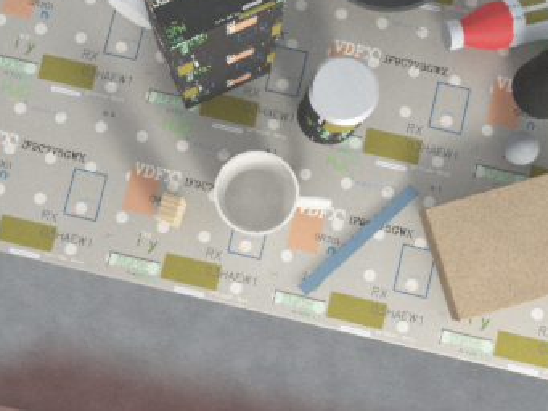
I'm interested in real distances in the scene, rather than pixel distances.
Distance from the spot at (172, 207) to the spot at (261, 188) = 11.9 centimeters
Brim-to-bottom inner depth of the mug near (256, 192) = 6.3 centimeters
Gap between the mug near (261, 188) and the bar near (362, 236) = 4.9 centimeters
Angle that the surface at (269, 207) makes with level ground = 1°
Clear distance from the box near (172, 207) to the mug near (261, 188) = 3.1 centimeters
